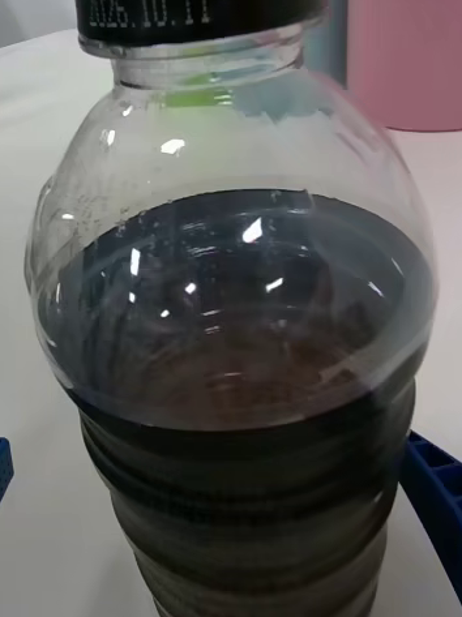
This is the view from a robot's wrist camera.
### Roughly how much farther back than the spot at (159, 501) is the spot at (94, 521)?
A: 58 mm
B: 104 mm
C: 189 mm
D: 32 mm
B

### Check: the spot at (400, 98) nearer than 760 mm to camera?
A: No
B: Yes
B

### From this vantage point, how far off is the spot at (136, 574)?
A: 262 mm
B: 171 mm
B

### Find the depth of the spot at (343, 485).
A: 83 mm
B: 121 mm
A

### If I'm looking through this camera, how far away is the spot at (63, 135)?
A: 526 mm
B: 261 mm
A

